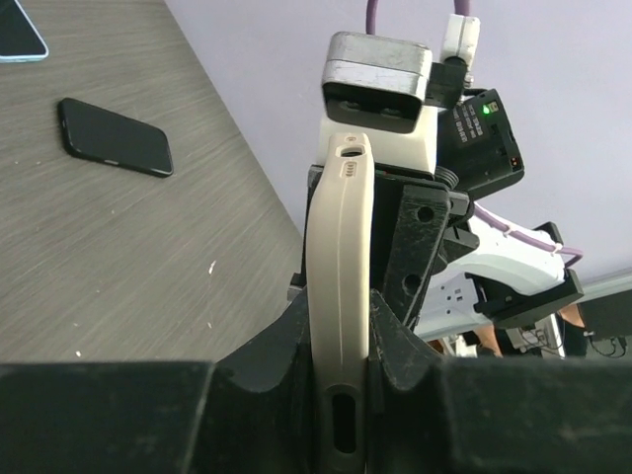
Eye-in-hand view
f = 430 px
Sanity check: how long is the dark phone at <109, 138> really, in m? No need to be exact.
Roughly 0.15 meters.
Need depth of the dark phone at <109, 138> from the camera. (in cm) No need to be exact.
Roughly 53 centimeters.
